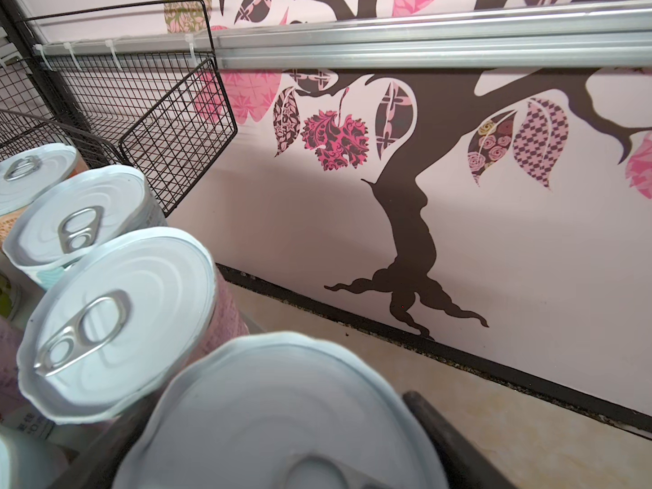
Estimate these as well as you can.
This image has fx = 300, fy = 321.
The spot at pixel (442, 257) has a depth from the camera of 447 millimetres.
The spot at pixel (135, 106) and the spot at pixel (388, 28) differ in depth, and the closer of them is the spot at pixel (388, 28).
The z-distance from the camera to the spot at pixel (259, 27) is 295 millimetres.
Measured from the camera, the spot at pixel (334, 198) is 438 millimetres away.
Looking through the camera, the spot at pixel (182, 127) is about 408 millimetres away.
The camera sees the spot at pixel (605, 13) at a depth of 219 millimetres.
The spot at pixel (259, 27) and the spot at pixel (182, 127) sit about 186 millimetres from each other.
